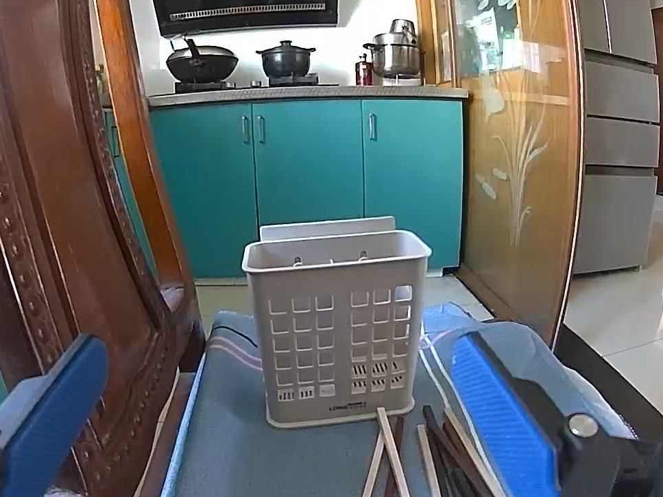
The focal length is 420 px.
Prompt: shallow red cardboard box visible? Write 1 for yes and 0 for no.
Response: 0

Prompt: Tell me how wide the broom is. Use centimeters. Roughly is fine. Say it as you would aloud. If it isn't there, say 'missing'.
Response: missing

